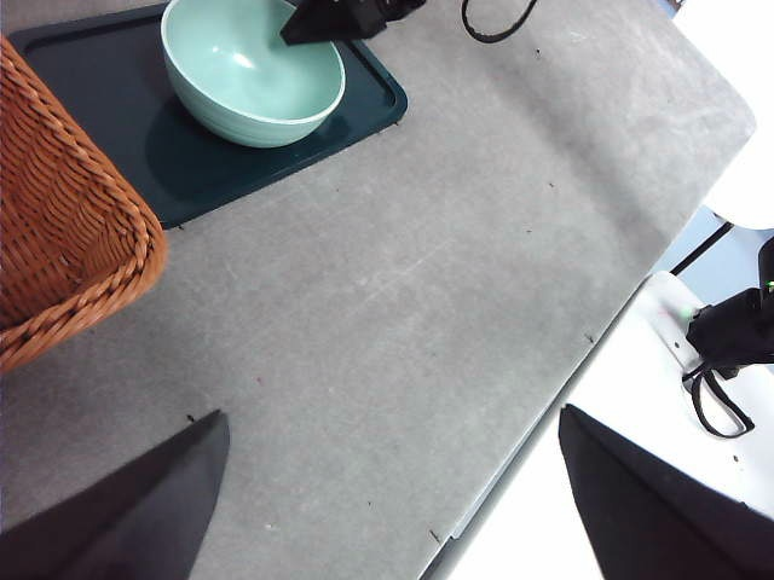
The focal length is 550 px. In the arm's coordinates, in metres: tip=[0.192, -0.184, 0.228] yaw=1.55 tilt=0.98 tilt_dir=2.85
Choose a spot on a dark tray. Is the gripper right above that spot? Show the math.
Dark tray: at (100, 63)
Spot straight below the gripper: (251, 551)
Error right in the picture ≈ -0.147 m
Error up in the picture ≈ 0.293 m
Picture right, in the arm's axes = (cos(yaw), sin(yaw)) = (cos(1.55), sin(1.55)) = (0.021, 1.000)
Picture up, in the arm's axes = (-sin(yaw), cos(yaw)) = (-1.000, 0.021)
Move = error right · picture right + error up · picture up = -0.147 · (0.021, 1.000) + 0.293 · (-1.000, 0.021) = (-0.296, -0.141) m
Target = tip + move = (0.192, -0.184) + (-0.296, -0.141) = (-0.104, -0.325) m
Length of the move = √((-0.296)² + (-0.141)²) = 0.328 m
Lined up (within 0.02 m)? 0.328 ≥ 0.02, so no
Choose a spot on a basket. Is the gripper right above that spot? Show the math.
Basket: at (81, 238)
Spot straight below the gripper: (251, 551)
Error right in the picture ≈ -0.116 m
Error up in the picture ≈ 0.141 m
Picture right, in the arm's axes = (cos(yaw), sin(yaw)) = (cos(1.55), sin(1.55)) = (0.021, 1.000)
Picture up, in the arm's axes = (-sin(yaw), cos(yaw)) = (-1.000, 0.021)
Move = error right · picture right + error up · picture up = -0.116 · (0.021, 1.000) + 0.141 · (-1.000, 0.021) = (-0.143, -0.113) m
Target = tip + move = (0.192, -0.184) + (-0.143, -0.113) = (0.049, -0.297) m
Length of the move = √((-0.143)² + (-0.113)²) = 0.182 m
Lined up (within 0.02 m)? 0.182 ≥ 0.02, so no
